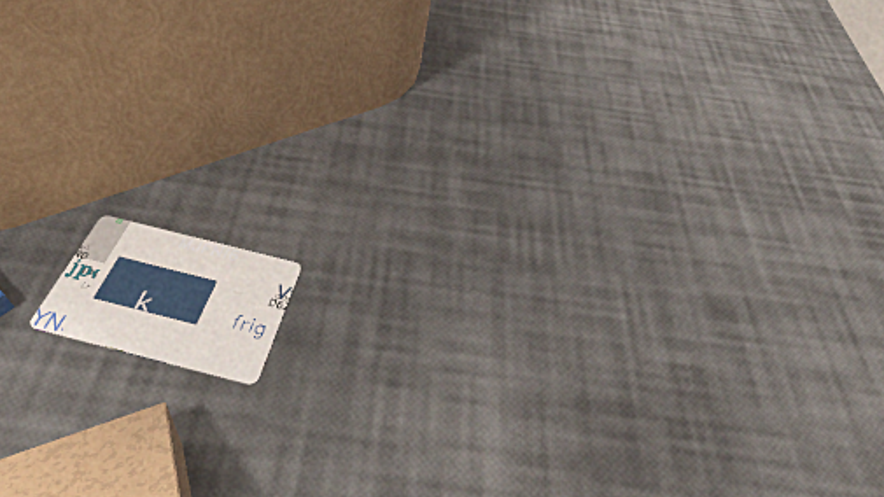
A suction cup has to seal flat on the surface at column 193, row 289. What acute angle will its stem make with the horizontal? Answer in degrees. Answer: around 90°
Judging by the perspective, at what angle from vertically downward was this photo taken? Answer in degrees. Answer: around 37°
